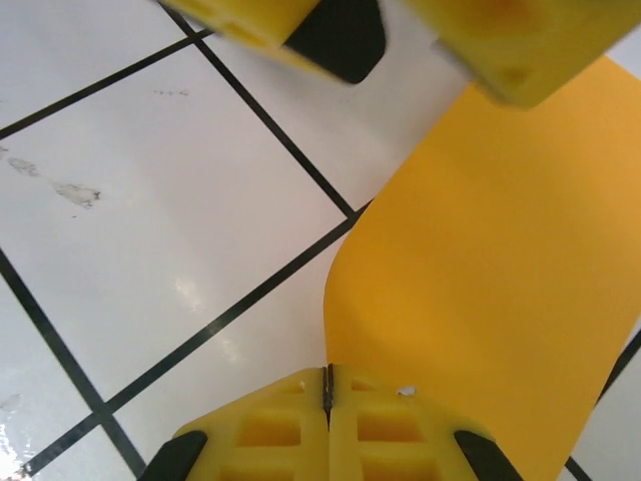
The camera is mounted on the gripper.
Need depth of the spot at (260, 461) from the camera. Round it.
2 inches
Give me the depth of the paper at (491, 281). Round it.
5 inches
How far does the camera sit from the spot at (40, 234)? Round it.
5 inches
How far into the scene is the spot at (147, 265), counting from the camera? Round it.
5 inches
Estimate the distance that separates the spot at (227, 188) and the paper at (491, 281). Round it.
4 inches
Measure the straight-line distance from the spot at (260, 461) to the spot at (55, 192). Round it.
5 inches
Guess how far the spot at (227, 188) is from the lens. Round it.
6 inches
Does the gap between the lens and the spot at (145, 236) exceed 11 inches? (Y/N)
N
